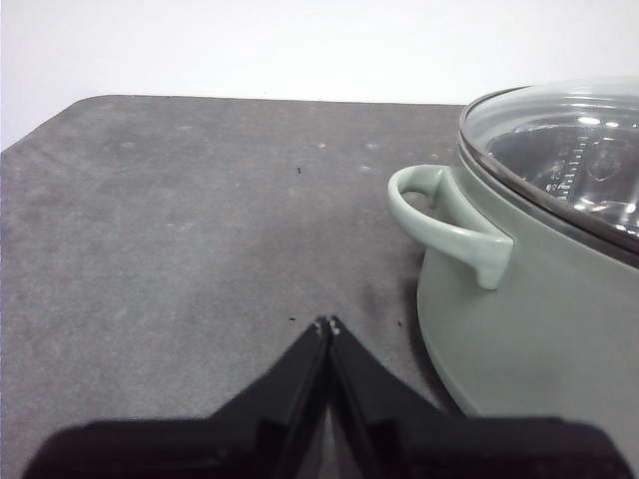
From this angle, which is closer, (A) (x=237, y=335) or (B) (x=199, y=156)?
(A) (x=237, y=335)

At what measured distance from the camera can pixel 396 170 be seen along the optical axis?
522 millimetres

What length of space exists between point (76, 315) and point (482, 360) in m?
0.258

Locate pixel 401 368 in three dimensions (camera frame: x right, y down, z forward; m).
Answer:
(0.046, 0.079, 0.278)

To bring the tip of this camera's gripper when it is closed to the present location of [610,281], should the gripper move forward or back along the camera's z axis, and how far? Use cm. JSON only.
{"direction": "forward", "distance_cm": 3.1}

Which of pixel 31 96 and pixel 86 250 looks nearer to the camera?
pixel 86 250

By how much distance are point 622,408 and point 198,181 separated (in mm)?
415

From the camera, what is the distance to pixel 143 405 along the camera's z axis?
251 mm

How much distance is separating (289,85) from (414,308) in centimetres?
51.3

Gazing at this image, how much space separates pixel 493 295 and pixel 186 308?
0.672ft

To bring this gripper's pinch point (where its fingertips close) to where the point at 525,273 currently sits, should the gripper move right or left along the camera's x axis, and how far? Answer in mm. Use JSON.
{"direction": "right", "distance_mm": 84}

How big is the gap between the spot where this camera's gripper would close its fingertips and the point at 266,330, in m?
0.176

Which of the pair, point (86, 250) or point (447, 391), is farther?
point (86, 250)

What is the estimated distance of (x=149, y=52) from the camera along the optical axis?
2.282 ft

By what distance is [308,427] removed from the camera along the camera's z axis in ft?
0.304

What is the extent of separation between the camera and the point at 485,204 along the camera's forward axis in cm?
20.5

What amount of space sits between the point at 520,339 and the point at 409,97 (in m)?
0.606

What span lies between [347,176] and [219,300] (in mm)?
237

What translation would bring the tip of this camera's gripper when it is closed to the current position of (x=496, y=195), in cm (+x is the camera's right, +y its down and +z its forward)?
(7.4, -4.6, 6.5)

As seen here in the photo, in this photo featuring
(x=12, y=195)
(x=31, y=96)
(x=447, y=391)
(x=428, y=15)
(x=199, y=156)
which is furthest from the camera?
(x=31, y=96)

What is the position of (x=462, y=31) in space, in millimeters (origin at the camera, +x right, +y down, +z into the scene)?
(205, -315, 687)

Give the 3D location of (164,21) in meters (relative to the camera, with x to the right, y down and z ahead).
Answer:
(-0.240, -0.323, 0.673)

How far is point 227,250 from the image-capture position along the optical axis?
375mm

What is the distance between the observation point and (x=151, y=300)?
1.051 feet

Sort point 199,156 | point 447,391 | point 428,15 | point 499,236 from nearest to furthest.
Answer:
point 499,236, point 447,391, point 199,156, point 428,15

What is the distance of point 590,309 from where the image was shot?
6.79 inches

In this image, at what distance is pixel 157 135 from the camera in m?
0.589
